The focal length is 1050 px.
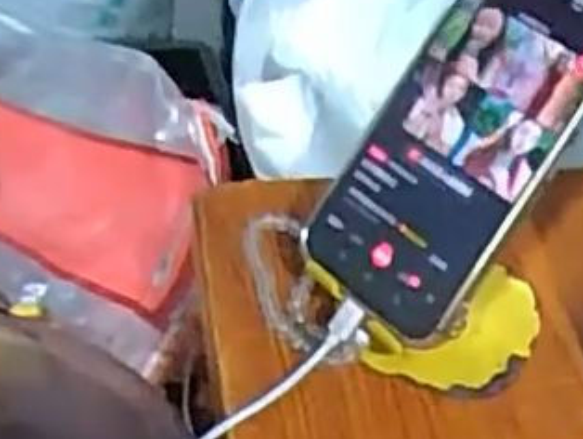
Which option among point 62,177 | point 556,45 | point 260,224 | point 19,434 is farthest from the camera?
point 62,177

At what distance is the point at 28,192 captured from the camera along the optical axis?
967 millimetres

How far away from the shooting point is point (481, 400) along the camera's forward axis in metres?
0.451

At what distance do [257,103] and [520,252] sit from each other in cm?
18.6

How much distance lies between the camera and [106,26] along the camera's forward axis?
1179 millimetres

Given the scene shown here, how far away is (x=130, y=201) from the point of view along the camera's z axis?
90.3 centimetres

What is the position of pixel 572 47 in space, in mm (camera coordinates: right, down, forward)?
(112, -68, 408)

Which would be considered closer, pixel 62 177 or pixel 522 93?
pixel 522 93

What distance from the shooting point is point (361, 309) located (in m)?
0.438

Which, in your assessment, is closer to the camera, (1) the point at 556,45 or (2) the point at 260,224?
(1) the point at 556,45

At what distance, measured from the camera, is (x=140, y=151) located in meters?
0.930

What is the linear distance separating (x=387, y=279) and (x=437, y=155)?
0.180ft

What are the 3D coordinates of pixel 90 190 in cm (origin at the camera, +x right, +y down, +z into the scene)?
(-17.2, -2.6, 94.3)

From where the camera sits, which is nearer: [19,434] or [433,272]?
[433,272]

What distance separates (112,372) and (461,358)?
0.294 m

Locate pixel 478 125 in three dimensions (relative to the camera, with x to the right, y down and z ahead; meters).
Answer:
(0.076, -0.038, 0.424)

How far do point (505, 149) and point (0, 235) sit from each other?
2.029 ft

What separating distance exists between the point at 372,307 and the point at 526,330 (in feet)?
0.290

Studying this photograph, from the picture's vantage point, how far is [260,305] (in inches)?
18.97

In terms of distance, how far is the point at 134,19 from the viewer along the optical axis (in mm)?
1176

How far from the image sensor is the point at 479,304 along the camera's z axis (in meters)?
0.478

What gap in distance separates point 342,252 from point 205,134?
333 millimetres

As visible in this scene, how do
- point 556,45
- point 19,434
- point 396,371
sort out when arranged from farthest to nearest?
point 19,434 → point 396,371 → point 556,45
